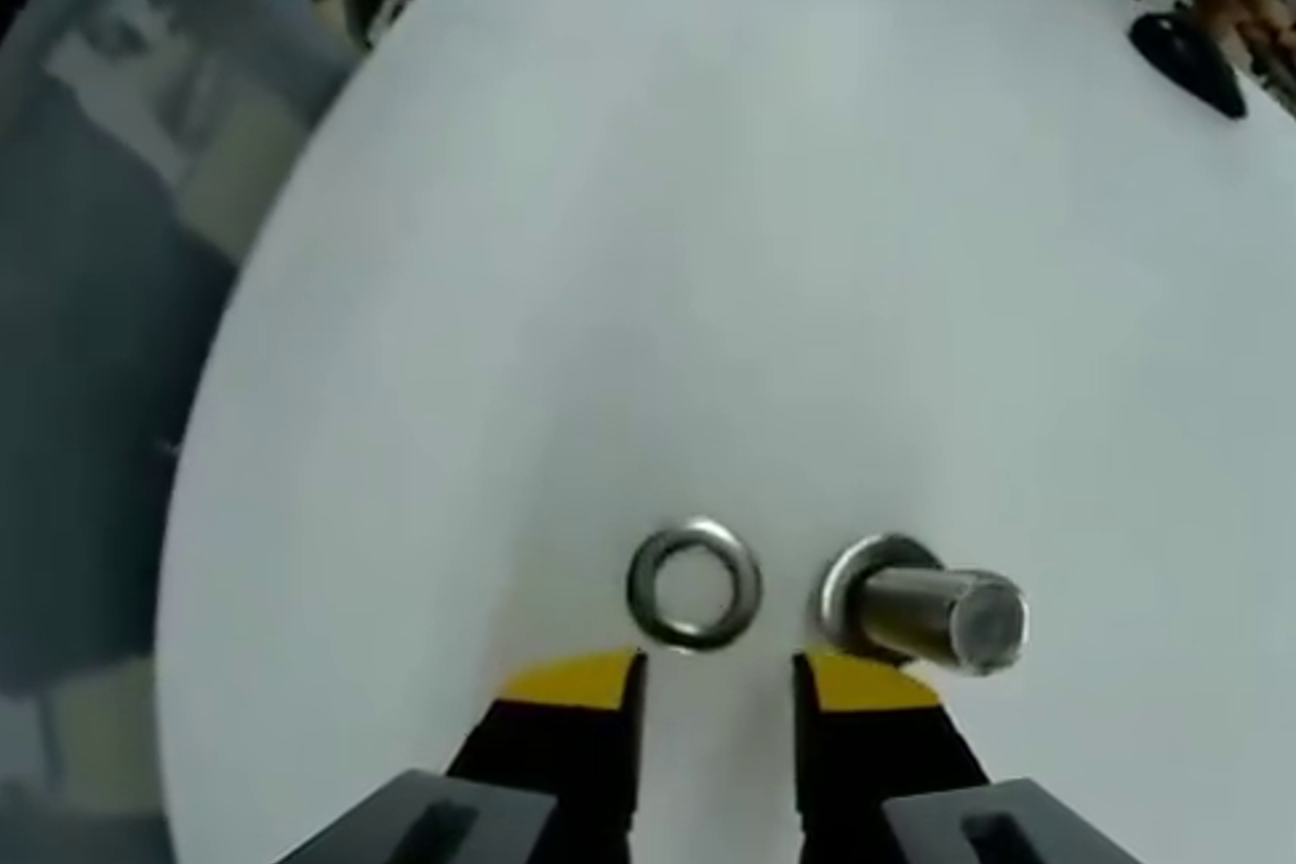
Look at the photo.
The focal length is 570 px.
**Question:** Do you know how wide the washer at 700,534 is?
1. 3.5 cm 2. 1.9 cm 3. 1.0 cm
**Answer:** 1

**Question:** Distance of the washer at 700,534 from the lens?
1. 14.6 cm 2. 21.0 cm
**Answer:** 1

